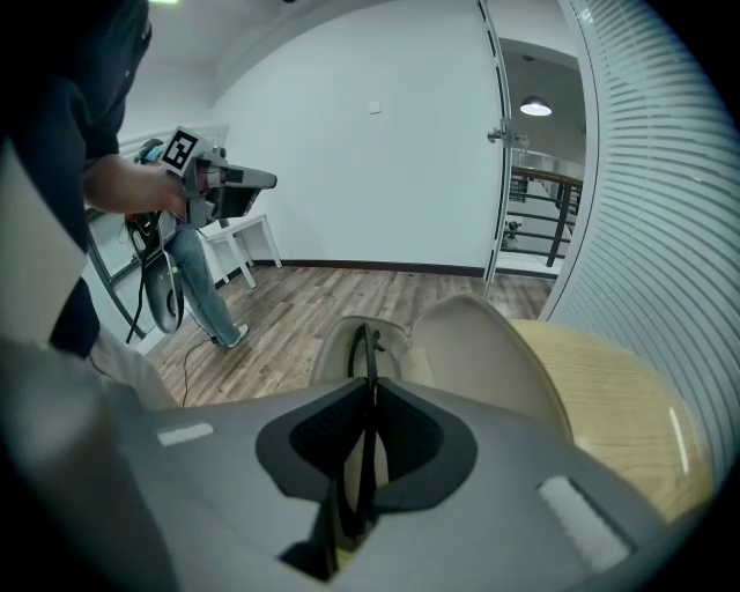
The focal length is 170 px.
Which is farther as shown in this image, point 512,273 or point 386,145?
point 512,273

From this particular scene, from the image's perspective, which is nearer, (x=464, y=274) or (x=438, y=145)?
(x=438, y=145)

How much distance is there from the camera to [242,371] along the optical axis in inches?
38.12

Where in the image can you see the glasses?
(370, 357)

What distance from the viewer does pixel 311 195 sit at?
4.997 ft

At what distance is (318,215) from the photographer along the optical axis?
5.356ft

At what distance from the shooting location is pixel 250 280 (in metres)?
1.815

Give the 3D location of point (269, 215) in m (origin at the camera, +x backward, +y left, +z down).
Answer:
(-1.800, 1.232, -0.936)

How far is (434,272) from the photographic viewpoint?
5.294 feet

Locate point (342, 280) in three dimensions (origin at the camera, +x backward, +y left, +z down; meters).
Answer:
(-1.718, 0.304, -0.136)

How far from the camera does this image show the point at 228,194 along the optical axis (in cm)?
21.8

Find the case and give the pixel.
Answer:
(479, 348)

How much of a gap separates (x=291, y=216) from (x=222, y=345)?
57.17 inches

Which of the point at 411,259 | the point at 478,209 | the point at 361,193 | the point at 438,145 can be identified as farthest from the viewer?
the point at 411,259

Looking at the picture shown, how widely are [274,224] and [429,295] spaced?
1922mm

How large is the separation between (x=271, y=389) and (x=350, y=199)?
1.576 m

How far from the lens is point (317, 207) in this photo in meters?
1.584

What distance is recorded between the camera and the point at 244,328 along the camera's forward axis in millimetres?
1266

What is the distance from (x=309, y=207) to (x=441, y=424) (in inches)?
75.89
